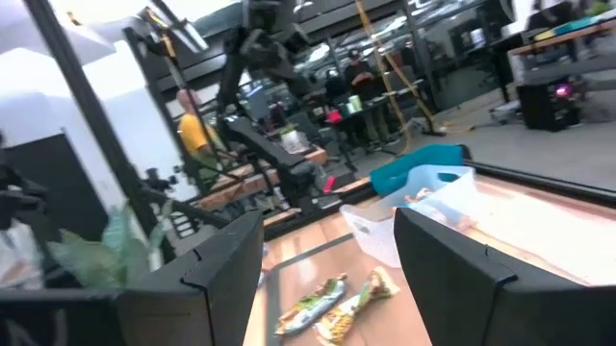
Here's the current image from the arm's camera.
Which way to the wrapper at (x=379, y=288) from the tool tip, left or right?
right
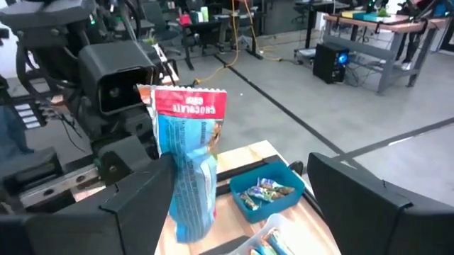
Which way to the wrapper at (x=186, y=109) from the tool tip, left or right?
left
